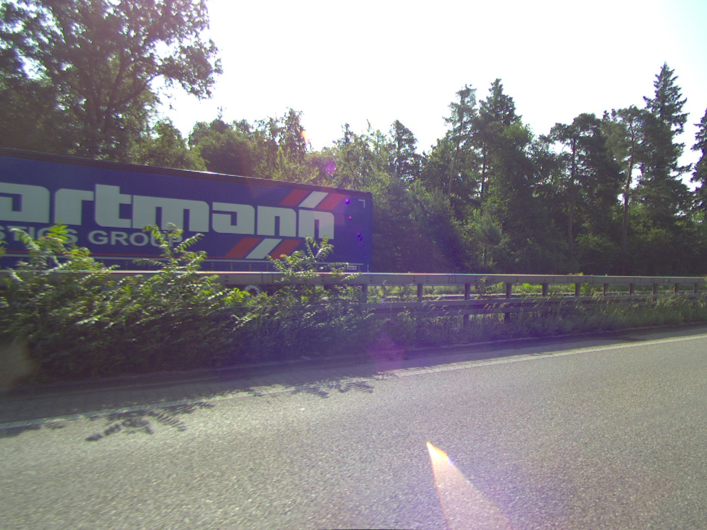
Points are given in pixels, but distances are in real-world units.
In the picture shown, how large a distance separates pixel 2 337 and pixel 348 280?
4857 millimetres

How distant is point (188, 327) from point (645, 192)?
6240cm

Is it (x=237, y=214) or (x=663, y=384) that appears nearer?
(x=663, y=384)

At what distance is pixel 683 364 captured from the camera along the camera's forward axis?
22.6ft

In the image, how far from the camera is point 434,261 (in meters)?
39.6

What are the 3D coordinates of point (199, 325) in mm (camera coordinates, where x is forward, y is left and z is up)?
(6113, 2130, -807)

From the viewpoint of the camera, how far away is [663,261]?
6102cm

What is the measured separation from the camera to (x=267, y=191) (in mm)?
13976

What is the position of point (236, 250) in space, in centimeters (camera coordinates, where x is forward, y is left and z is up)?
(1346, 357, 42)

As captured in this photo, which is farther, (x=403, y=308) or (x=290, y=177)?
(x=290, y=177)

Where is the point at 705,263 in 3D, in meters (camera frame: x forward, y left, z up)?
(65.70, -54.99, 0.19)

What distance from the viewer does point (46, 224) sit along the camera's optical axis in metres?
5.60

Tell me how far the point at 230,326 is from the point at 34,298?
2.41 metres

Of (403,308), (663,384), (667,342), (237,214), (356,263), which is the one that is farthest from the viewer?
(356,263)

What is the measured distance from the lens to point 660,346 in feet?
28.0

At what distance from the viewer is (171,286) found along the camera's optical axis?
624 cm

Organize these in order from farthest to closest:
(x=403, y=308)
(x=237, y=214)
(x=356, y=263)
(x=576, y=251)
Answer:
(x=576, y=251) → (x=356, y=263) → (x=237, y=214) → (x=403, y=308)

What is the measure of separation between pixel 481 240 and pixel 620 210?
3801cm

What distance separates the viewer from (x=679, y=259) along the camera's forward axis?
6335cm

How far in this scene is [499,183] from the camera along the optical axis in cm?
5034

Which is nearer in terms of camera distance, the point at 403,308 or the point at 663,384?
the point at 663,384

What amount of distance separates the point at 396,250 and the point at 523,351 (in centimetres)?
890

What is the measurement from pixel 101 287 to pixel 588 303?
10.7 meters
